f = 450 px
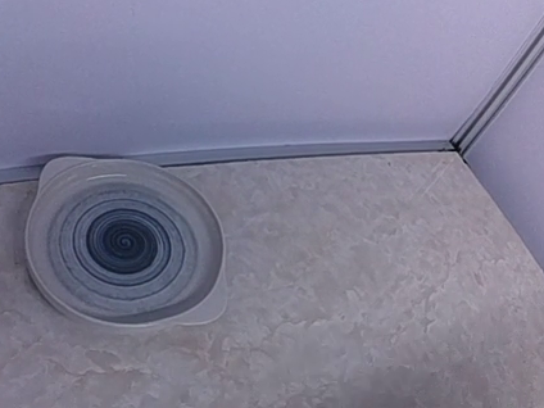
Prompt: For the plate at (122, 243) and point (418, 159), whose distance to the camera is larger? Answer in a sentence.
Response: Comparing how far the plate at (122, 243) and point (418, 159) are from the camera, the farther is point (418, 159).

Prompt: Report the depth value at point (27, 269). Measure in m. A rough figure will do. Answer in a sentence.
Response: Judging by eye, point (27, 269) is 0.36 meters from the camera.

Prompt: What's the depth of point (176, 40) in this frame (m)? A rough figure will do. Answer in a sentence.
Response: Point (176, 40) has a depth from the camera of 0.42 meters.

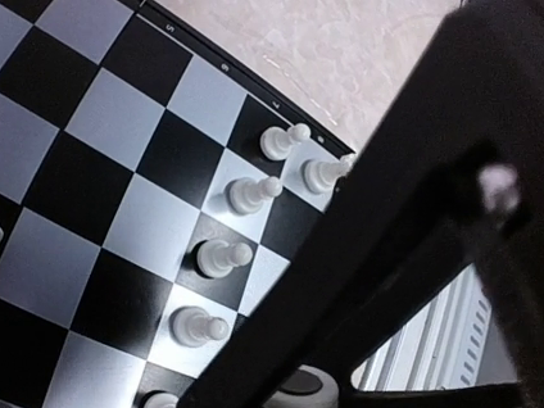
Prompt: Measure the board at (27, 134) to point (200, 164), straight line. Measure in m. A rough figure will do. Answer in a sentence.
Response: distance from the board at (27, 134) to point (200, 164) is roughly 0.07 meters

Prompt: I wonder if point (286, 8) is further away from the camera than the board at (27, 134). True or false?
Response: True

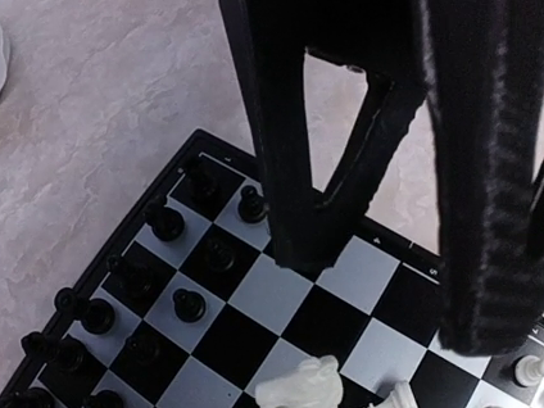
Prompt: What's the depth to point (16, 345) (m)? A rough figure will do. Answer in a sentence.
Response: Point (16, 345) appears at a camera distance of 0.24 meters.

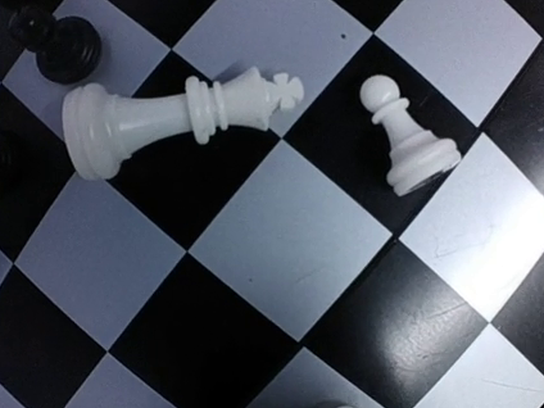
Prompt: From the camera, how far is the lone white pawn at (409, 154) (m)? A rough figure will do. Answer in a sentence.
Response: The lone white pawn at (409, 154) lies at roughly 0.08 meters from the camera.

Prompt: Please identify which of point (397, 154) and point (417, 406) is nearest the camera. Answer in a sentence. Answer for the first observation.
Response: Checking point (397, 154) against point (417, 406), the one with less depth is point (417, 406).

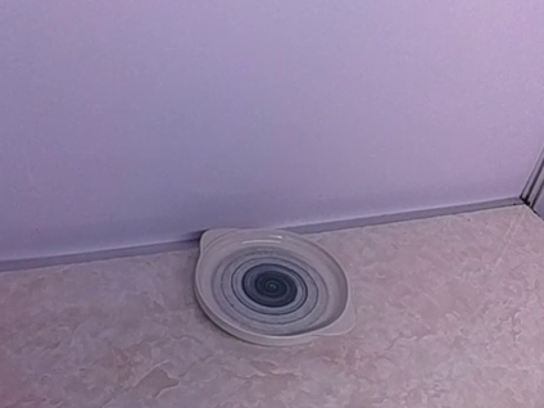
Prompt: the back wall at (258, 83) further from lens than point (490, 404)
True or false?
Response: True

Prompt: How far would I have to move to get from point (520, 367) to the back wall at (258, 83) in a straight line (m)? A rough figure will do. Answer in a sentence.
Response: The actual distance between point (520, 367) and the back wall at (258, 83) is close to 0.48 meters.

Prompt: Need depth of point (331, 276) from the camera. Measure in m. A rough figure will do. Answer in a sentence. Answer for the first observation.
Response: The estimated depth of point (331, 276) from the camera is 0.48 meters.

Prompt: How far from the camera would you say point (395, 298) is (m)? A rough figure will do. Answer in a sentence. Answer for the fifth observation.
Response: Point (395, 298) is at a depth of 0.57 meters.

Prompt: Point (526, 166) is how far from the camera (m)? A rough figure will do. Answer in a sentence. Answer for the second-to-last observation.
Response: The distance from the camera to point (526, 166) is 0.10 meters.

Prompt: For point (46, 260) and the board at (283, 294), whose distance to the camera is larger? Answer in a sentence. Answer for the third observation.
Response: Out of point (46, 260) and the board at (283, 294), the one further from the camera is point (46, 260).

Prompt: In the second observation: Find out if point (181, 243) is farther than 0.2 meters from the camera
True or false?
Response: False

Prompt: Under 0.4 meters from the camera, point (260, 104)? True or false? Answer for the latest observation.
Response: False

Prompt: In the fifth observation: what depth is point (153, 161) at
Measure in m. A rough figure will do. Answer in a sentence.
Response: The distance from the camera to point (153, 161) is 0.54 meters.

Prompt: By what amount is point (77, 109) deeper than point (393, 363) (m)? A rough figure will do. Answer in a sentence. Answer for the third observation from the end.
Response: Taking point (393, 363) as the reference, point (77, 109) is farther away by 0.11 meters.

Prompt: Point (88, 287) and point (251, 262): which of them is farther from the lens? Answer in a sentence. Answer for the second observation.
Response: Comparing point (88, 287) with point (251, 262), the object at greater depth is point (251, 262).

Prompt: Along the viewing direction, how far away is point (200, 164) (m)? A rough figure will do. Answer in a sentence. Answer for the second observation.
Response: The estimated depth of point (200, 164) from the camera is 0.19 meters.

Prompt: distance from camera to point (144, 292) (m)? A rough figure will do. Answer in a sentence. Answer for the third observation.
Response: Point (144, 292) sits 0.22 meters from the camera.

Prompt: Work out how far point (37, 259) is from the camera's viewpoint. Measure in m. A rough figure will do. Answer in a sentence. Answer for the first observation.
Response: The photo places point (37, 259) at a depth of 0.35 meters.

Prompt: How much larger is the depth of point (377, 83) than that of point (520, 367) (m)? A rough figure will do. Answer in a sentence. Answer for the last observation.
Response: Relative to point (520, 367), point (377, 83) is further back by 0.11 meters.

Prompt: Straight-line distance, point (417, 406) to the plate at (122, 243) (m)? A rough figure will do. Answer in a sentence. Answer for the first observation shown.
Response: The segment joining point (417, 406) and the plate at (122, 243) has a length of 0.33 meters.

